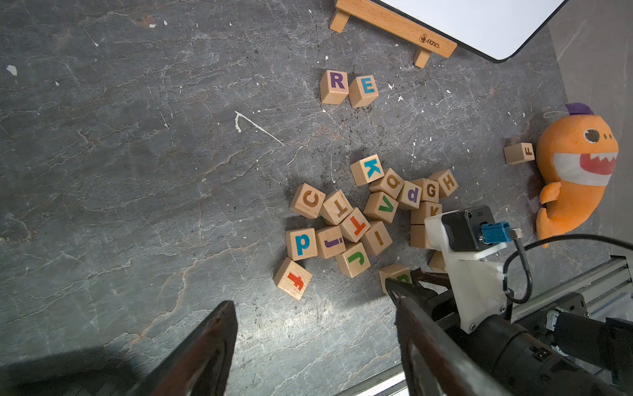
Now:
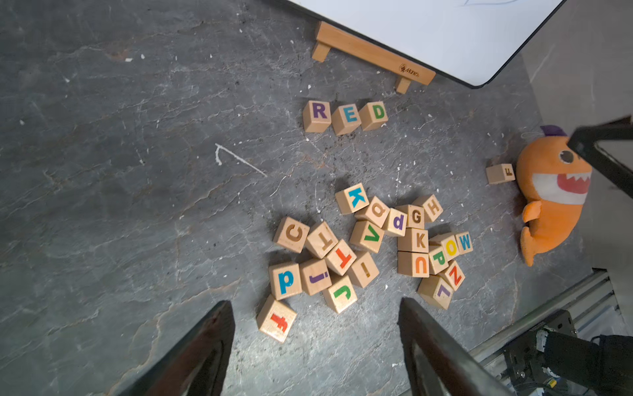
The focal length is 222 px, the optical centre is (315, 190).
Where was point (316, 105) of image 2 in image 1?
[333, 75]
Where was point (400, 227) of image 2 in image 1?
[414, 199]
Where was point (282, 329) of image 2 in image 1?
[298, 287]
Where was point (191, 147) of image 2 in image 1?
[212, 113]
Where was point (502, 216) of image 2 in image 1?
[519, 197]
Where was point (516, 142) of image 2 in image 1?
[538, 122]
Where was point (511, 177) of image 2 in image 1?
[531, 157]
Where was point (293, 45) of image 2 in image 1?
[311, 15]
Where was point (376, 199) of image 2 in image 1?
[391, 171]
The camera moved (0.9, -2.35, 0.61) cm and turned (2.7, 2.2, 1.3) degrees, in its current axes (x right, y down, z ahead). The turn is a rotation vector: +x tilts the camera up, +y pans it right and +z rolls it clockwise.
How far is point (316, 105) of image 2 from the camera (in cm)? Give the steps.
Match in image 1: (333, 75)
Lens distortion: small, but non-square pixels can throw off triangulation
Depth by eye ≈ 29.0 cm
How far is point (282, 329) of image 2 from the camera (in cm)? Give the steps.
Match in image 1: (298, 287)
Lens distortion: small, but non-square pixels can throw off triangulation
Depth by eye ≈ 22.8 cm
